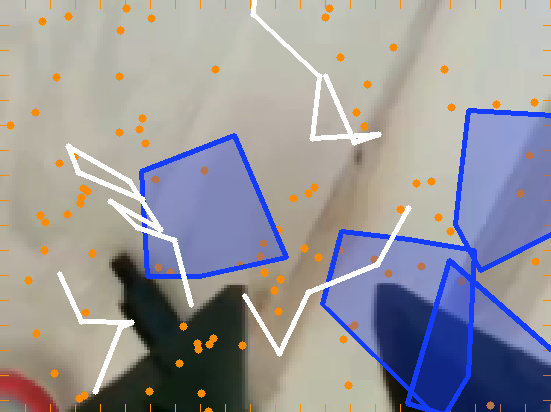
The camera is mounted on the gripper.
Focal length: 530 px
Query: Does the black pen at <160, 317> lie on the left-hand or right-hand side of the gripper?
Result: Left.
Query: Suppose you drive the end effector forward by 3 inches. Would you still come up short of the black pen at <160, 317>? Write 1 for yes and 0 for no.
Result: 0
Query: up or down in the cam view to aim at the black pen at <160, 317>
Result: Down.
